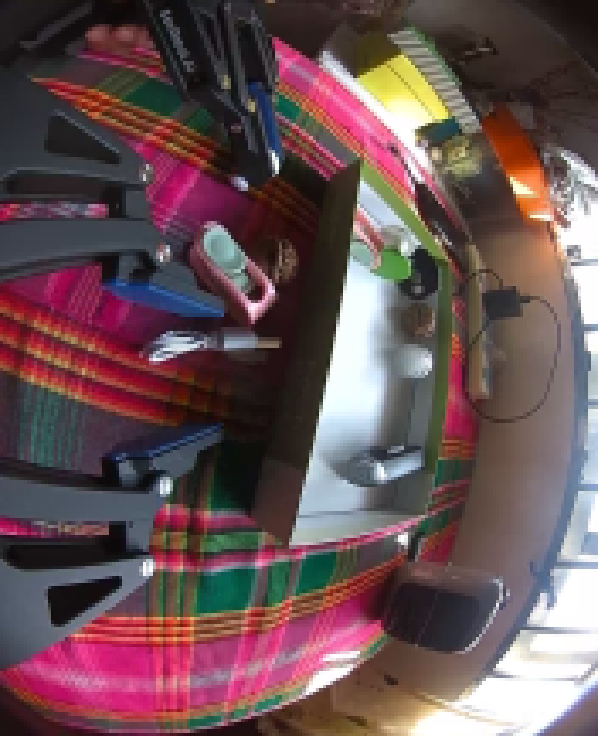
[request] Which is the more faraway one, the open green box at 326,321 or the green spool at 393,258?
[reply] The green spool.
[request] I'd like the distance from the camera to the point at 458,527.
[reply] 384 mm.
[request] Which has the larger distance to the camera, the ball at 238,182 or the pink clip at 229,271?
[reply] The ball.
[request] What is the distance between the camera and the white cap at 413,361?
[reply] 204 mm.
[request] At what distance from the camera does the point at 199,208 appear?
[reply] 125 mm.
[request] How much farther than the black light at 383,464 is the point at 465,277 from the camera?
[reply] 219 mm.
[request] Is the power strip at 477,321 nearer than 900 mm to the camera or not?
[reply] Yes.
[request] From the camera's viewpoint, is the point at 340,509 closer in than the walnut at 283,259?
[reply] No.
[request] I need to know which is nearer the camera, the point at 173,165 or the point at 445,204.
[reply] The point at 173,165.
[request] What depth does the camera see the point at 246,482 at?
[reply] 138 mm.
